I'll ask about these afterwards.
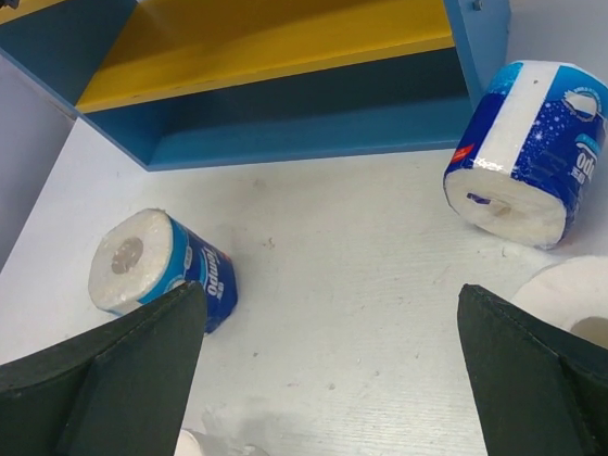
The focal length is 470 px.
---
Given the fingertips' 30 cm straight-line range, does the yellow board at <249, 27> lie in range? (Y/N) N.
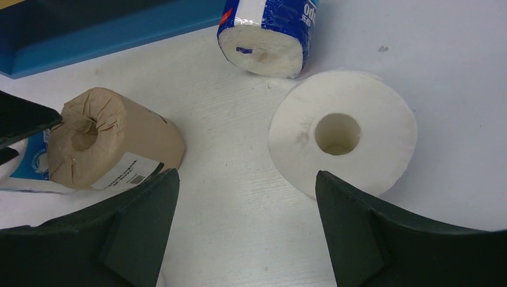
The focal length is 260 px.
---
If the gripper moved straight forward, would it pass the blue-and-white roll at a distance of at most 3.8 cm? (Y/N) Y.
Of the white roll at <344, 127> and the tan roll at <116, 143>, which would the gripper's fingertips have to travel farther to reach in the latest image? tan roll
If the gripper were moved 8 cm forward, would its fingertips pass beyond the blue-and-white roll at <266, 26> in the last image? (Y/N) N.
